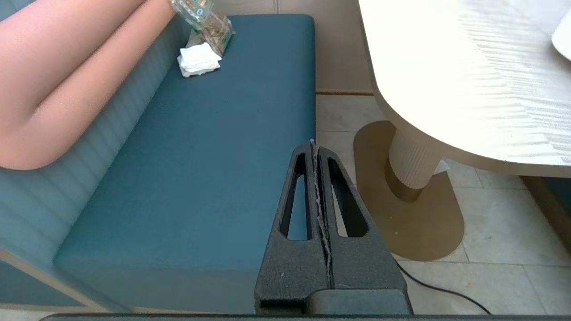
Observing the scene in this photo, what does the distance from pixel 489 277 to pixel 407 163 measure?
1.651 feet

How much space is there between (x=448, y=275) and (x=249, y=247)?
2.704 feet

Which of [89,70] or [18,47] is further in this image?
[89,70]

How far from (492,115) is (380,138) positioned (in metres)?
1.108

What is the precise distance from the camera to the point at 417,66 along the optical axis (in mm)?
468

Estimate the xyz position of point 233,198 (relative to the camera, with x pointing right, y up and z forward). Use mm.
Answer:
(-128, -83, 677)

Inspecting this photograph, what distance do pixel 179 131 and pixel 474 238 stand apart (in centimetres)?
115.6

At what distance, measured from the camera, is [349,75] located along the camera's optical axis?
1.706 meters

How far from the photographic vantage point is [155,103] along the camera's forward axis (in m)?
0.944

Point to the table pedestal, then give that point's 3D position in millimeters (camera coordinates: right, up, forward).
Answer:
(412, 161), at (445, 7, 1023)

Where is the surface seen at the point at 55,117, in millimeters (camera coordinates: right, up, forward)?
(-447, 89, 545)

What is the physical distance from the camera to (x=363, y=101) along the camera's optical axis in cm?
170.1

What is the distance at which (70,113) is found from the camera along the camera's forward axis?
1.883 feet

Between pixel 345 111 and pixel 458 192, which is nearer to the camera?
pixel 458 192

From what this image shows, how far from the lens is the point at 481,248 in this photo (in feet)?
3.593

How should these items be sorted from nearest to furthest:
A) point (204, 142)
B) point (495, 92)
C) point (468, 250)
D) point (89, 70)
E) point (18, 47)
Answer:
1. point (495, 92)
2. point (18, 47)
3. point (89, 70)
4. point (204, 142)
5. point (468, 250)

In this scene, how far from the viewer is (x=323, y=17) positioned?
1.461 m

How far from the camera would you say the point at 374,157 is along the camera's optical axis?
54.52 inches
